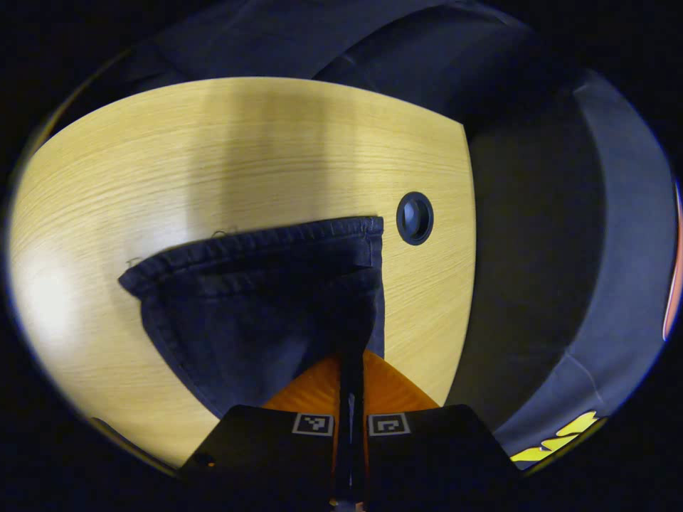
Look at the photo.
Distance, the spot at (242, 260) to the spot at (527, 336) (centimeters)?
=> 41.8
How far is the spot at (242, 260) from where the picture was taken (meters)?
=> 0.146
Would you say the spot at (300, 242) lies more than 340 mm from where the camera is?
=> no
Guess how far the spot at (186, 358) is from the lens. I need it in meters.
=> 0.123
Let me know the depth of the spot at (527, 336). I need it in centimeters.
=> 26.1
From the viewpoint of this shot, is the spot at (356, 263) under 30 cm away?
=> yes
